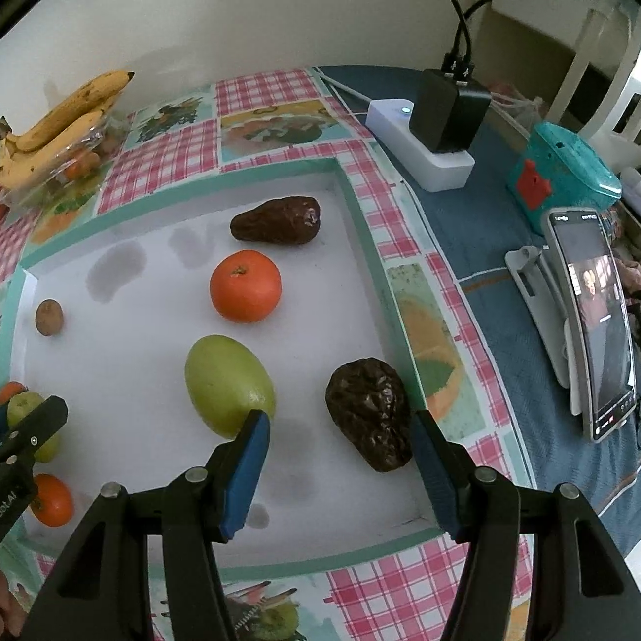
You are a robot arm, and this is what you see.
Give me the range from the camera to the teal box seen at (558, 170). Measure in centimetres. 15.9 centimetres
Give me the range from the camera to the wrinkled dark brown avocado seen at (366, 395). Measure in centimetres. 12.6 centimetres
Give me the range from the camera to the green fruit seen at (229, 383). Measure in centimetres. 12.1 centimetres
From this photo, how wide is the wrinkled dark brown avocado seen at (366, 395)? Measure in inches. 1.3 inches
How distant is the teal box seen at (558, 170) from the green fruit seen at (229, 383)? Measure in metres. 0.266 metres
